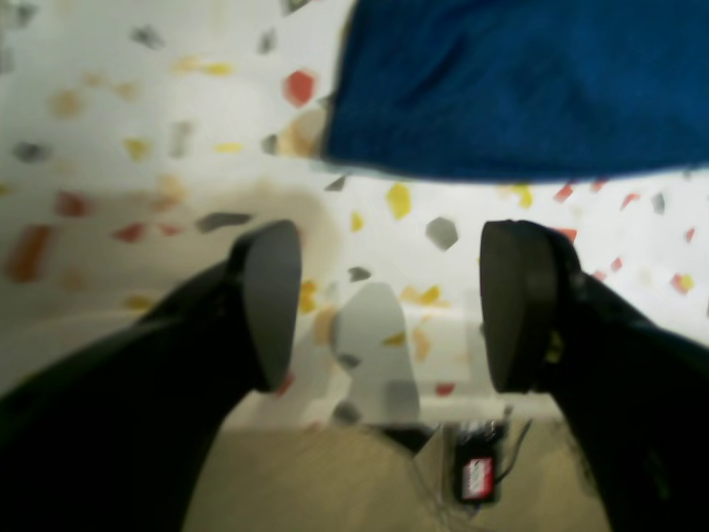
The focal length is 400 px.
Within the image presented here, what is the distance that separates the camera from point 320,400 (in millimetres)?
149

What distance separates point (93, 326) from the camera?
0.155 metres

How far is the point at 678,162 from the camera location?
18.0 cm

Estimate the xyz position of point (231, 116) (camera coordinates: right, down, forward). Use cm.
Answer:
(-4.9, -6.0, 16.8)

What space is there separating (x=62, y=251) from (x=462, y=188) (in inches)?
6.16

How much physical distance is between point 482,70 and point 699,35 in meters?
0.115

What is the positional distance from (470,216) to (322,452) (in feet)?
3.077

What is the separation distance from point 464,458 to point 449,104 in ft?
3.206

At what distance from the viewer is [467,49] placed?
0.171 m

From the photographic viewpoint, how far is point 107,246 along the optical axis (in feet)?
0.526

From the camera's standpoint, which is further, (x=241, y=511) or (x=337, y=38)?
(x=241, y=511)

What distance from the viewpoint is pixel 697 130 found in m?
0.179

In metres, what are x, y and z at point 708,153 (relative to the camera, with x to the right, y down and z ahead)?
(0.176, -0.056, 0.181)

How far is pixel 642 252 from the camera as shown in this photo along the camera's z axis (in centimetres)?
18.0

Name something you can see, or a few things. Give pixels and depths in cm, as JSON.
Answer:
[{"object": "red label", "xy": [475, 476], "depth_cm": 95.0}]

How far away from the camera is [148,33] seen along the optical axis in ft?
0.540

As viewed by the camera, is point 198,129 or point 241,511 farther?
point 241,511
